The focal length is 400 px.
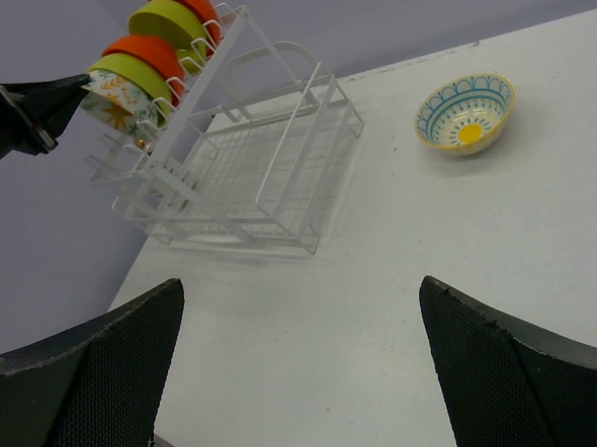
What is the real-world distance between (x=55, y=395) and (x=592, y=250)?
1.449 ft

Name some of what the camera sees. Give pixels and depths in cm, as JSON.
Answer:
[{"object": "blue-and-yellow bowl", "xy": [466, 114], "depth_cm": 53.2}]

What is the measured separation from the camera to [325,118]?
0.733m

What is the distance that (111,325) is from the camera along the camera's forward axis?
0.097m

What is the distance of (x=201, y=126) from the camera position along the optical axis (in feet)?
3.241

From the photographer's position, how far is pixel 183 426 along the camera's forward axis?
54.1cm

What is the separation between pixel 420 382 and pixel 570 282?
0.566 feet

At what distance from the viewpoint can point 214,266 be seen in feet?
2.270

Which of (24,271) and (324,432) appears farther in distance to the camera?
(24,271)

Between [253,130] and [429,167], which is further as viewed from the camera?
[253,130]

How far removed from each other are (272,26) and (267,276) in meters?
0.494

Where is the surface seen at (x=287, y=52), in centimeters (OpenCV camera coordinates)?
(-2.1, -34.6, 80.6)

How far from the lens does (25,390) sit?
0.213 feet

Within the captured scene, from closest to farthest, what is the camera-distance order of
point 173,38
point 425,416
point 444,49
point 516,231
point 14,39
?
point 425,416, point 516,231, point 173,38, point 444,49, point 14,39

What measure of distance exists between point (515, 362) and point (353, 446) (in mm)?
377

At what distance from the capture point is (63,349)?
0.083 m

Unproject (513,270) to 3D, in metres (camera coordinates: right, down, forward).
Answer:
(0.221, 0.048, 0.403)

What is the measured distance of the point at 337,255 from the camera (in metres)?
0.547
